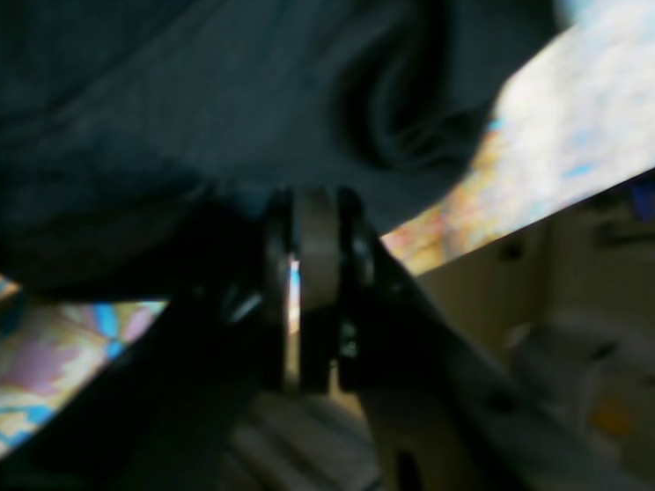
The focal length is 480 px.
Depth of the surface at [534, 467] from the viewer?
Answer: Somewhere near 2.1 in.
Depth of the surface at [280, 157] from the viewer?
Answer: Somewhere near 5.7 in.
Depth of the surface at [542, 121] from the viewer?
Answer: Somewhere near 11.3 in.
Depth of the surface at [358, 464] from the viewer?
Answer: Somewhere near 8.7 in.
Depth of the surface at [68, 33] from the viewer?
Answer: Somewhere near 4.0 in.
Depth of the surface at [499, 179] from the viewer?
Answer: Somewhere near 10.6 in.
